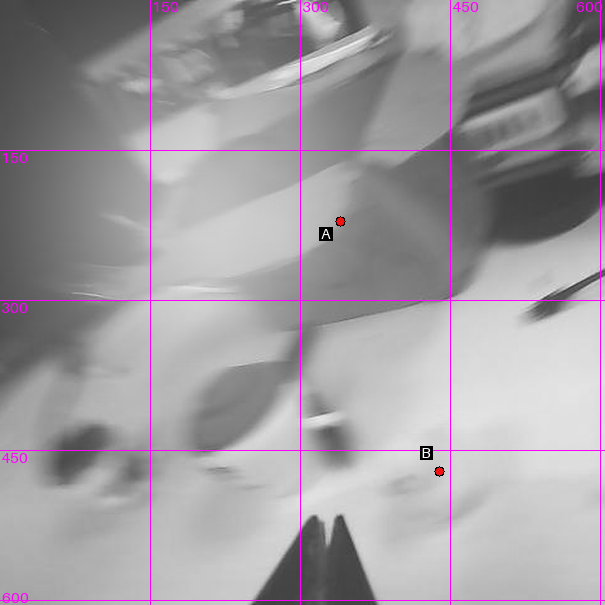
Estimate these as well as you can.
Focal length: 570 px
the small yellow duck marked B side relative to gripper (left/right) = right
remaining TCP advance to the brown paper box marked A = 23.6 centimetres
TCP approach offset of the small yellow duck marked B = 12.2 centimetres
